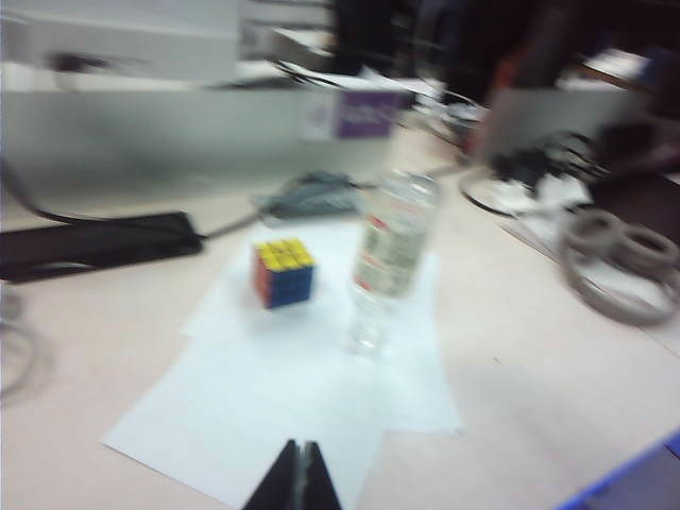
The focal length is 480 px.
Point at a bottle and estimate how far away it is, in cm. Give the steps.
Pixel: (393, 250)
Edges: (359, 253), (414, 270)
Apparent span = √((414 − 359)² + (270 − 253)²) = 58 px
Physical span ≈ 5.4 cm
Depth = focal length × physical span / apparent span = 480 × 5.4 / 58 = 44.7 cm
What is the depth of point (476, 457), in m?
0.437
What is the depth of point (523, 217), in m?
0.840
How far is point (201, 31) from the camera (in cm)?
72.9
